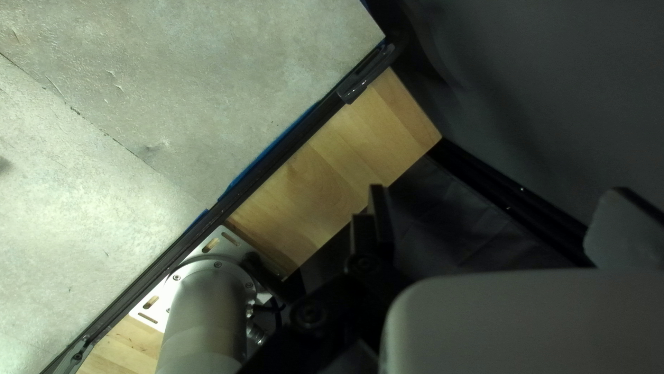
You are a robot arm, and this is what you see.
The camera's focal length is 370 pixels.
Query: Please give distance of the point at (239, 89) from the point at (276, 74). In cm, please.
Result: 4.6
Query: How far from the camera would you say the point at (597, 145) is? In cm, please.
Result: 36.9
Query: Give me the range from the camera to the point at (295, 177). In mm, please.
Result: 488
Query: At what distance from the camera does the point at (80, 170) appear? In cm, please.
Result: 42.3
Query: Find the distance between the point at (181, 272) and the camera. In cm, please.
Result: 49.9
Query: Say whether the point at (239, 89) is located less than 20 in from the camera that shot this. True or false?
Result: true
